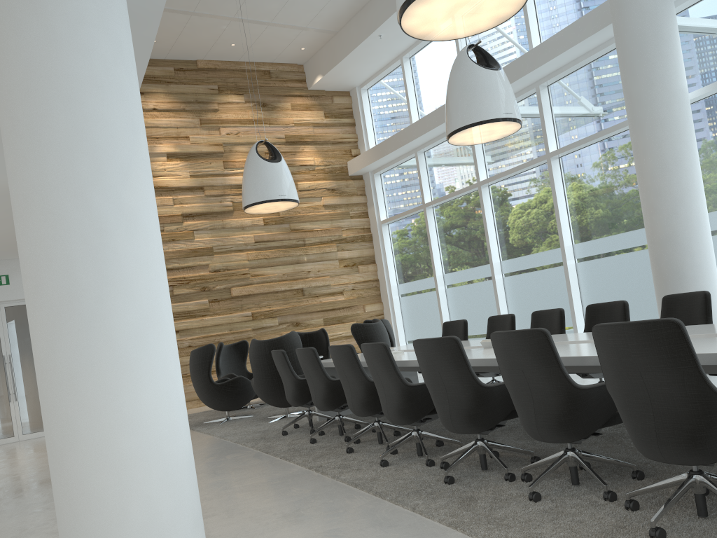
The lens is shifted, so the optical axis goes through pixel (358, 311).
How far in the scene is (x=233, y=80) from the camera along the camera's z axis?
12.5 metres

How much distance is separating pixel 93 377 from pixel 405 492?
213 cm

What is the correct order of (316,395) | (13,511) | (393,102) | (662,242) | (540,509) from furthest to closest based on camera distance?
(393,102) → (662,242) → (316,395) → (13,511) → (540,509)

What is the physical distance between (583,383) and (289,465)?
395 cm

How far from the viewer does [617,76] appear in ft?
27.1

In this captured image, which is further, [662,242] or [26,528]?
[662,242]

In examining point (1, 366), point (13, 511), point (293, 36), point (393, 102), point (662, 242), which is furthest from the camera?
point (393, 102)

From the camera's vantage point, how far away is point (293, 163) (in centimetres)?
1285

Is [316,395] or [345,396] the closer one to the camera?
[345,396]

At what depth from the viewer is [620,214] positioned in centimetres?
848

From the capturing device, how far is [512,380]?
3.62m

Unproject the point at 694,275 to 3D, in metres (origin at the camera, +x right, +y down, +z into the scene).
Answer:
(3.69, -0.40, 6.81)

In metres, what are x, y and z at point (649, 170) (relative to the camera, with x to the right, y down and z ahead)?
(3.28, -1.59, 6.99)

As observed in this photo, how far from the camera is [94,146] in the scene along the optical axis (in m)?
2.83

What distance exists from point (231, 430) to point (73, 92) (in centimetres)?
573

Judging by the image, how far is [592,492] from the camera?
11.3 feet

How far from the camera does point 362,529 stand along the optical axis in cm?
347

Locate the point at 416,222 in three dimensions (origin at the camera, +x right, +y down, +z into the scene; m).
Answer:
(1.18, -1.81, 12.52)

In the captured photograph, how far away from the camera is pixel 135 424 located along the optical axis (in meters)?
2.81

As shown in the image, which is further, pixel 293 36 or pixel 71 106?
pixel 293 36

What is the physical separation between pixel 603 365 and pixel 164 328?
6.94ft

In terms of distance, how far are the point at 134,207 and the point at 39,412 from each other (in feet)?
30.3

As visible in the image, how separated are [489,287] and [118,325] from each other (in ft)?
29.1
